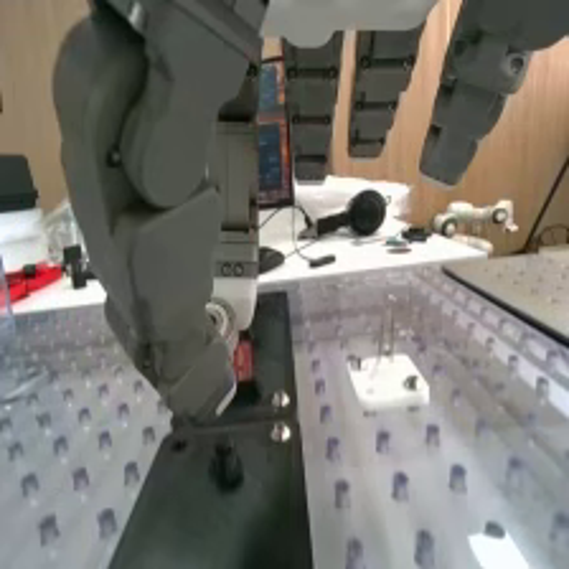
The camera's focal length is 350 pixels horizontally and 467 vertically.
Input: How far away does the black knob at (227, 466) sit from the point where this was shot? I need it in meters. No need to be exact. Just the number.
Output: 0.14
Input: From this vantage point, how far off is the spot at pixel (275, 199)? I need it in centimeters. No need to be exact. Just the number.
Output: 100
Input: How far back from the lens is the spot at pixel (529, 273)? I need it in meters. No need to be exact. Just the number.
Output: 0.37
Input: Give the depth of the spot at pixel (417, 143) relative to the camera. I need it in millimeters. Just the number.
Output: 2456
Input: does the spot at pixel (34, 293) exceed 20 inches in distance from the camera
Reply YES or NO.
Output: YES
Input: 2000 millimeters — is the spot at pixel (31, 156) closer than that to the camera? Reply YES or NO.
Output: NO
